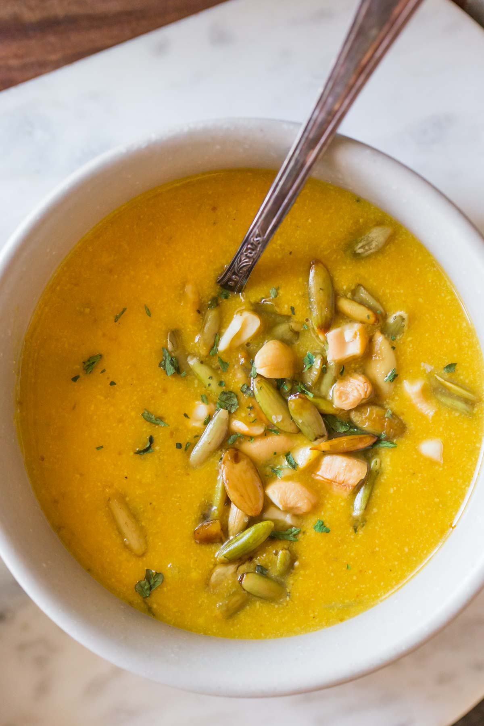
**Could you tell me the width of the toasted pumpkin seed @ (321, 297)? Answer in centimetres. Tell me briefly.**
The toasted pumpkin seed @ (321, 297) has a width of 0.6 cm.

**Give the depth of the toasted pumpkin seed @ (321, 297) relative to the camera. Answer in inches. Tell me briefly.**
The toasted pumpkin seed @ (321, 297) has a depth from the camera of 9.5 in.

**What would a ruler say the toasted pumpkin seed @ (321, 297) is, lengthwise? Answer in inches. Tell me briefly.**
The longest visible dimension of the toasted pumpkin seed @ (321, 297) is 0.7 in.

